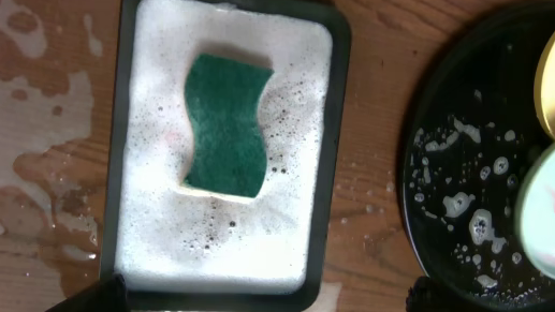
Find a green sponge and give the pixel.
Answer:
[229,122]

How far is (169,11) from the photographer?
29.5 cm

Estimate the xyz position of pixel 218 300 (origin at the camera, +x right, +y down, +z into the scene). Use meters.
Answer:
(-0.055, 0.135, 0.316)

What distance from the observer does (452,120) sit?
1.201 feet

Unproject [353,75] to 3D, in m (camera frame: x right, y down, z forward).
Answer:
(0.074, -0.079, 0.348)

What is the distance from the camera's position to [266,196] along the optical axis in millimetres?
322

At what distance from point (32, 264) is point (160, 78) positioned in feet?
0.64

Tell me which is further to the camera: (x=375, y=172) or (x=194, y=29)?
(x=375, y=172)

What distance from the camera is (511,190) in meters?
0.39

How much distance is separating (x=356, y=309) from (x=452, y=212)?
0.474ft

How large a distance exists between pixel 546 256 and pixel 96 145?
1.595ft

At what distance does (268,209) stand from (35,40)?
0.24 metres

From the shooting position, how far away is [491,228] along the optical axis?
1.262 ft

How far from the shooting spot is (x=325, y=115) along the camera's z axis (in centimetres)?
33.0

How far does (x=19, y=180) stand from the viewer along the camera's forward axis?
0.936 ft

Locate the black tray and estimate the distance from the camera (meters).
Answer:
(459,161), 0.371 meters

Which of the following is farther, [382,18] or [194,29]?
[382,18]

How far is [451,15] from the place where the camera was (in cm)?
36.8

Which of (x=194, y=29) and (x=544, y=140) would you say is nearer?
(x=194, y=29)
